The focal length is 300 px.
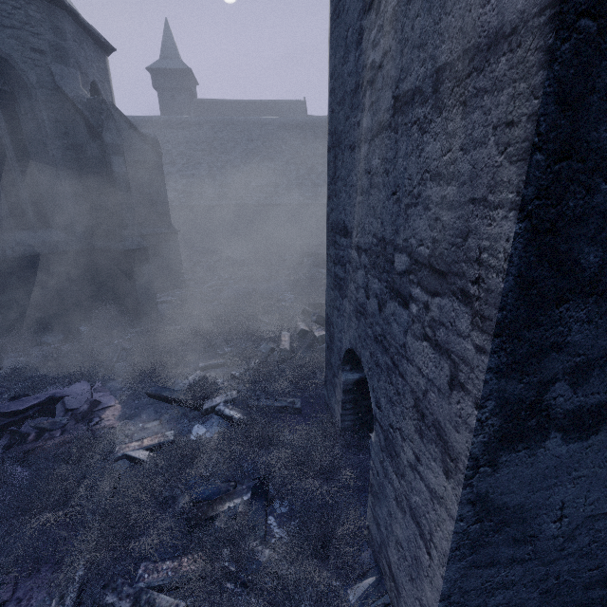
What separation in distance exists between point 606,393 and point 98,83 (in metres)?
11.7

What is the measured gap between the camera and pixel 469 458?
147cm

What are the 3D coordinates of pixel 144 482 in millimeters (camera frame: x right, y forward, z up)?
(-1958, 3740, -2203)

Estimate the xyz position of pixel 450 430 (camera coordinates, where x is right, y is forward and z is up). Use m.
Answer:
(0.78, 1.61, -0.67)

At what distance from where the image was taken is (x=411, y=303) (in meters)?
1.96

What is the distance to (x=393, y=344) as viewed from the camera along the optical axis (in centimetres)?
228

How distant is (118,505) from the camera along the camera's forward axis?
134 inches

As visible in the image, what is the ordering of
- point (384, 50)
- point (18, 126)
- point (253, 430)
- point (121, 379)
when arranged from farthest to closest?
point (18, 126), point (121, 379), point (253, 430), point (384, 50)

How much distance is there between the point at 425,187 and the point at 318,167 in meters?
22.1

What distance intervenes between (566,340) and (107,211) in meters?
8.82

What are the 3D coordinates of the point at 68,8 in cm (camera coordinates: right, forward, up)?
(-526, 680, 662)

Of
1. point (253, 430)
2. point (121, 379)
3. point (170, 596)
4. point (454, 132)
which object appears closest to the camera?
point (454, 132)

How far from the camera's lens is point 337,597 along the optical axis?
2.65 meters

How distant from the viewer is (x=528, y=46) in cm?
102

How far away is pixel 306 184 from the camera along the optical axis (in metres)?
21.0

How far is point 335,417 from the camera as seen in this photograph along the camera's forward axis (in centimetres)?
457

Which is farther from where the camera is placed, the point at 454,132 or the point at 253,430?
the point at 253,430

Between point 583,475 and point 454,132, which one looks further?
point 583,475

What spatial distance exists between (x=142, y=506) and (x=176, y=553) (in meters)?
0.61

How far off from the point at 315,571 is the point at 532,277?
344cm

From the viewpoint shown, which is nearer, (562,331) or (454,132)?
(562,331)

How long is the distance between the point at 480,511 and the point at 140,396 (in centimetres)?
561

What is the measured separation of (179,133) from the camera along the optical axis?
74.2 ft
